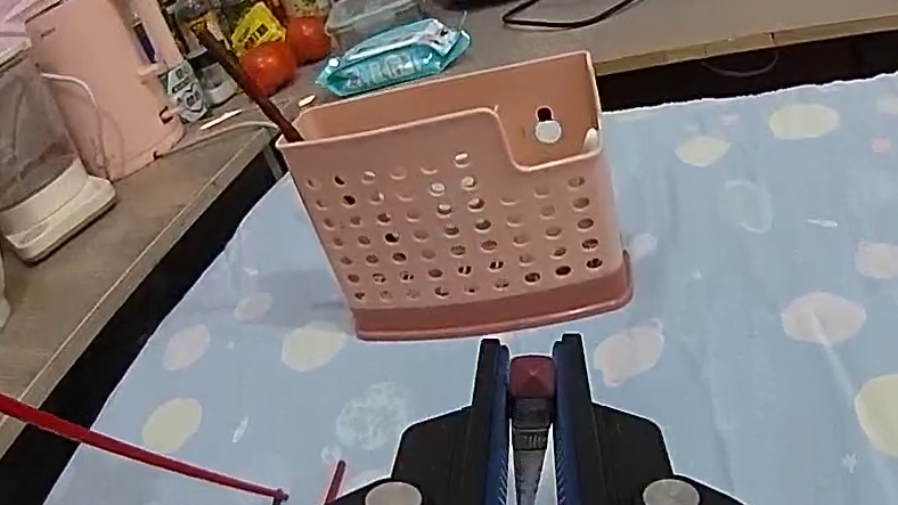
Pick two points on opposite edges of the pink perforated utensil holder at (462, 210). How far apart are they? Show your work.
Physical size ≈ 18.1 cm
Opposite edges: (318, 234), (609, 178)
Size in the image = √((609 − 318)² + (234 − 178)²) = 296 px
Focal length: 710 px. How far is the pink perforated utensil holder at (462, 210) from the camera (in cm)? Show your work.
Depth = focal length × physical size / size in the image = 710 × 18.1 / 296 = 43.4 cm
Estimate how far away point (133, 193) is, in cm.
72.2
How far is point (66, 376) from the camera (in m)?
0.48
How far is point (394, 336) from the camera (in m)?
0.45
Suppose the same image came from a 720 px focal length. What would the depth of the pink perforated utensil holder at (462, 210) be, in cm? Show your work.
Depth = focal length × physical size / size in the image = 720 × 18.1 / 296 = 44.0 cm
